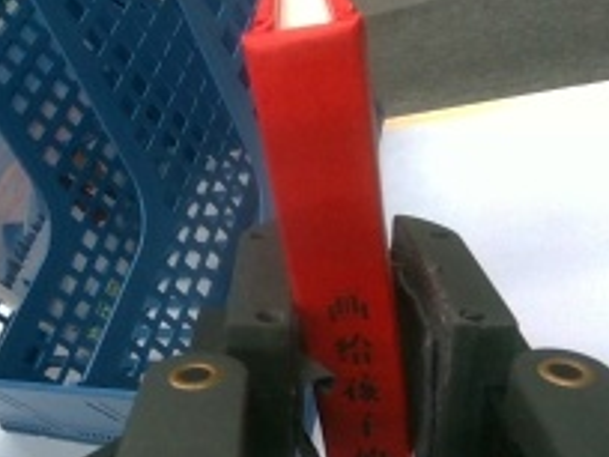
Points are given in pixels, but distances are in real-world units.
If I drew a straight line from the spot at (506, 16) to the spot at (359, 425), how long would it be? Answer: 1.575 m
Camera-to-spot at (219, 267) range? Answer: 0.424 m
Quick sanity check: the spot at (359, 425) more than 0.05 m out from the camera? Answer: yes
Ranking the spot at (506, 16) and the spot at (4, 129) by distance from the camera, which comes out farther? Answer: the spot at (506, 16)
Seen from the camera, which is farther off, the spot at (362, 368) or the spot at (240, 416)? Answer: the spot at (362, 368)
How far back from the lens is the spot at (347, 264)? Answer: 0.080 m
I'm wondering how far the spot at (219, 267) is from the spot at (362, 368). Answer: 0.344 m
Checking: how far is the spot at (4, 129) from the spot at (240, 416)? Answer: 0.375 m
